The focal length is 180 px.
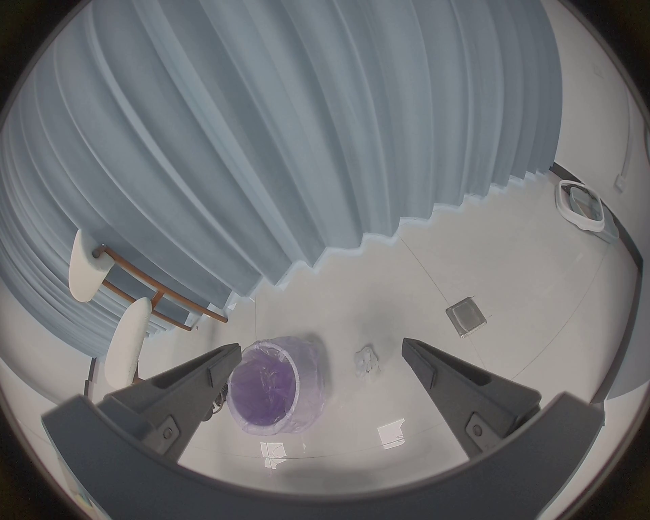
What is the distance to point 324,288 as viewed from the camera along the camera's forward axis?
2.540 ft

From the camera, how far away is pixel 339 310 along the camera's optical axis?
27.10 inches

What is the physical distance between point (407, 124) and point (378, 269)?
57.3 cm

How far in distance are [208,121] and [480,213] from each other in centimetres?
119.5

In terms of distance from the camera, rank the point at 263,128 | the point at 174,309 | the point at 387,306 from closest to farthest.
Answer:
1. the point at 263,128
2. the point at 387,306
3. the point at 174,309

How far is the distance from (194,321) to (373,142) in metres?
1.343

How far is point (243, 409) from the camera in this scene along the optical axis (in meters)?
0.354

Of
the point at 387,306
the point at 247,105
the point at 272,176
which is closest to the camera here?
the point at 247,105

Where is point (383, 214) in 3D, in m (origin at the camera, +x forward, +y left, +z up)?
(0.708, -0.249, 0.192)

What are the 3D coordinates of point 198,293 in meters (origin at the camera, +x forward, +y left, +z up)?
(0.752, 0.629, -0.166)

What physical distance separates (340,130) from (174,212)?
2.121ft

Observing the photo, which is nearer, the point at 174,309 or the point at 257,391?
the point at 257,391

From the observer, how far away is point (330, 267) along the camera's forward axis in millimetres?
834

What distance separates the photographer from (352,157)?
0.544 meters

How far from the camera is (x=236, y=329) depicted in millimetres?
798

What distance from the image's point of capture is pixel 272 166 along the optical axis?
1.678ft

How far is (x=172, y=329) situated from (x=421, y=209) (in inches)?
68.77

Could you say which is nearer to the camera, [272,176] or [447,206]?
[272,176]

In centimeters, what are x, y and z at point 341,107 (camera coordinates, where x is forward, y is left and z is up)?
(41.2, -5.1, 44.7)

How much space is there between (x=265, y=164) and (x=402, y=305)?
67.6 cm

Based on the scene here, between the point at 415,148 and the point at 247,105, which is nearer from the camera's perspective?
the point at 247,105

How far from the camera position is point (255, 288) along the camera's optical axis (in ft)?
3.012

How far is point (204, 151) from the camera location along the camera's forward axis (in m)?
0.426
